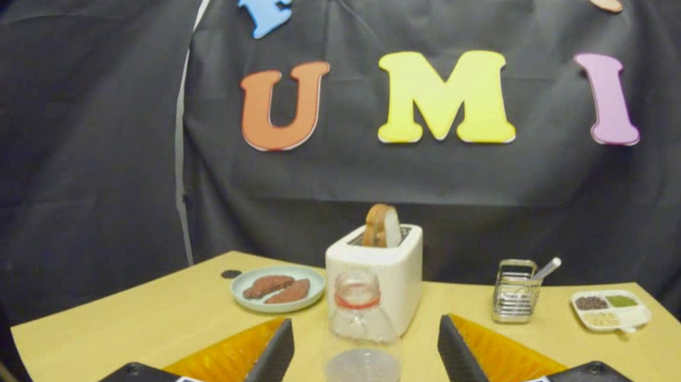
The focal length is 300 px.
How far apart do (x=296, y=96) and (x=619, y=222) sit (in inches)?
37.40

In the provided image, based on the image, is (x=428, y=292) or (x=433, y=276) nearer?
(x=428, y=292)

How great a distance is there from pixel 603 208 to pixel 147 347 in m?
0.942

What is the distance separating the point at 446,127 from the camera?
2.130 ft

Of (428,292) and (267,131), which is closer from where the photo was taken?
(428,292)

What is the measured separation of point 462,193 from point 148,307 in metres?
0.718

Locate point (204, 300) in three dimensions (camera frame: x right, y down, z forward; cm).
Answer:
(-27.1, 23.9, 50.2)

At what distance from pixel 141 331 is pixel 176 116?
3.008ft

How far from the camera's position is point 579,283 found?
496 millimetres

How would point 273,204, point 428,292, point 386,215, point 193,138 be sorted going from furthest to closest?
point 193,138, point 273,204, point 428,292, point 386,215

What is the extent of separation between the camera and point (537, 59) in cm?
55.3

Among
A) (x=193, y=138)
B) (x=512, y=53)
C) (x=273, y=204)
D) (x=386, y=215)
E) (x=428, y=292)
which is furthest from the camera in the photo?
(x=193, y=138)

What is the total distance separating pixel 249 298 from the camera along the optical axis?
503 mm

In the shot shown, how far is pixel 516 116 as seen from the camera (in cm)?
57.7

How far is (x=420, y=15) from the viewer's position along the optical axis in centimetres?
69.0

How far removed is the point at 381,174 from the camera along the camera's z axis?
70.6 cm

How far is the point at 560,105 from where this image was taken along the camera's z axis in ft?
1.720

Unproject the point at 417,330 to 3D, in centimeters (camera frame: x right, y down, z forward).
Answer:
(10.9, 23.4, 37.7)

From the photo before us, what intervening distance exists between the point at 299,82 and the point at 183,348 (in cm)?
81.1

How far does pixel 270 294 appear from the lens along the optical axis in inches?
20.60

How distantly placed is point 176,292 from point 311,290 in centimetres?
29.9

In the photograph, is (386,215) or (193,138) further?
(193,138)

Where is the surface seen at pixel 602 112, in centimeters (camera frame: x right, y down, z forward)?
(60.5, -23.0, 46.8)
